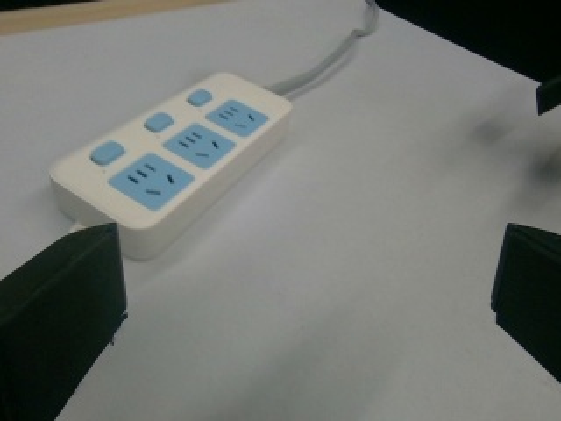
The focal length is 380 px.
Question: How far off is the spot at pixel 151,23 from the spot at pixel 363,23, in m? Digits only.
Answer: 0.28

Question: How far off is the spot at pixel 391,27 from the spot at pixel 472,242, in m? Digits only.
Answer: 0.38

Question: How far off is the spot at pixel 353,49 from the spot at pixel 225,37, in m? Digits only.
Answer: 0.15

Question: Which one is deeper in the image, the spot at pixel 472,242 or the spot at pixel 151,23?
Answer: spot at pixel 151,23

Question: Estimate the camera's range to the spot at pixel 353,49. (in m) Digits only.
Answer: 0.45

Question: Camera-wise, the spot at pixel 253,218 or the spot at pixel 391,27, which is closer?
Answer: spot at pixel 253,218

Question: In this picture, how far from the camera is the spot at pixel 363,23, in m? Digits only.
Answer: 0.52

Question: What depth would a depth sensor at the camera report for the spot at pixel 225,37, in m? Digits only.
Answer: 0.41

